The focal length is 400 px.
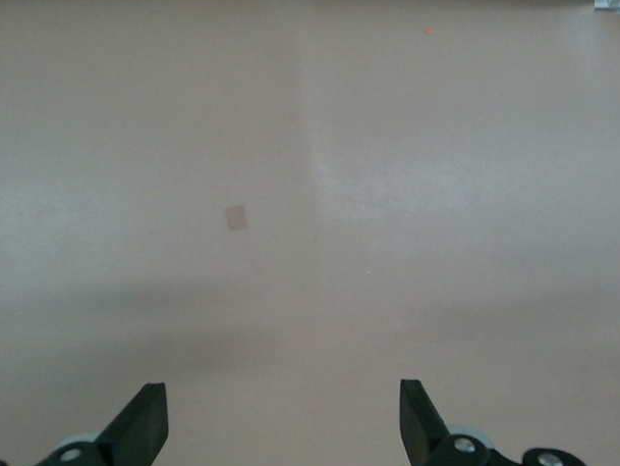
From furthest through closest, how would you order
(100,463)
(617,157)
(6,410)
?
1. (617,157)
2. (6,410)
3. (100,463)

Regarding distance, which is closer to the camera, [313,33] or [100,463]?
[100,463]

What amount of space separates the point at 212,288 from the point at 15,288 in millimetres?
232

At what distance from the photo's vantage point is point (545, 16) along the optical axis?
1.651 feet

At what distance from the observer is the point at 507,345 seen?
508mm

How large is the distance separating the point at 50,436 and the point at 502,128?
0.677 metres

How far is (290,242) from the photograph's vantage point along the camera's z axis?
0.486m

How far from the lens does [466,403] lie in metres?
0.505

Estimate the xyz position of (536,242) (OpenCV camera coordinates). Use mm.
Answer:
(293, 12, 508)

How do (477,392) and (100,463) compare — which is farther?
(477,392)

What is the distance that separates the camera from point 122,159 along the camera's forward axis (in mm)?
471

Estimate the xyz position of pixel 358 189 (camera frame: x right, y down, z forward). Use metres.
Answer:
(0.060, -0.054, 0.491)

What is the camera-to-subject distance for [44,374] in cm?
46.9

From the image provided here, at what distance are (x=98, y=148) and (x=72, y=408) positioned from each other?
0.315m

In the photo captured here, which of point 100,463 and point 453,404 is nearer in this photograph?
point 100,463

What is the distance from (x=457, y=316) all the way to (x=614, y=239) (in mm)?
235

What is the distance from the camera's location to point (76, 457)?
0.101m

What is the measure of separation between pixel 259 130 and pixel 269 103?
35 mm

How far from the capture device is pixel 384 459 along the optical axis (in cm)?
50.0

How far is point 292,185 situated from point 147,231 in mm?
184

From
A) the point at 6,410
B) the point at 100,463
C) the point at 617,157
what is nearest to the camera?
the point at 100,463

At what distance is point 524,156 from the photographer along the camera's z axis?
505 millimetres

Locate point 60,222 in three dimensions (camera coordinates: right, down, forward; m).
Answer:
(-0.297, -0.012, 0.467)
